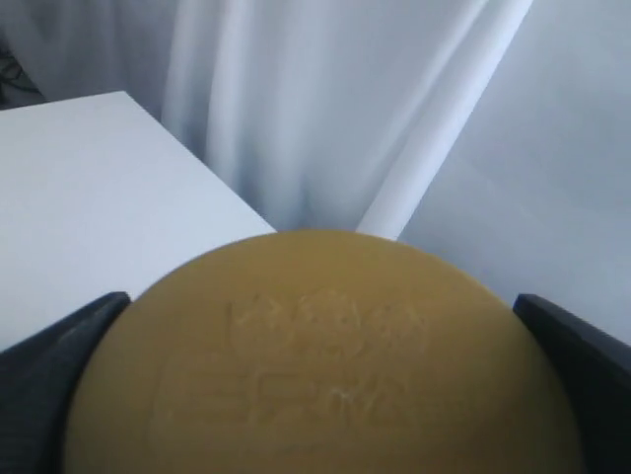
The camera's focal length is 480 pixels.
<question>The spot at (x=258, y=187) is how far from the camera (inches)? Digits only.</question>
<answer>34.6</answer>
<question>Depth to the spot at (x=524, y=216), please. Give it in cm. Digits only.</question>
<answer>65.9</answer>
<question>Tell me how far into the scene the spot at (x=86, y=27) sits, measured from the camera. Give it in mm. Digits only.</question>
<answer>1230</answer>
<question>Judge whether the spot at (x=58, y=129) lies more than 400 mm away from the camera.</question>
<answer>yes</answer>
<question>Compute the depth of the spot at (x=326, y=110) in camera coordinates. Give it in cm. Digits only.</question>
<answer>71.2</answer>
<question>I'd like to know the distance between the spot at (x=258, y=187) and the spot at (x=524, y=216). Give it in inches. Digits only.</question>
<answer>17.5</answer>
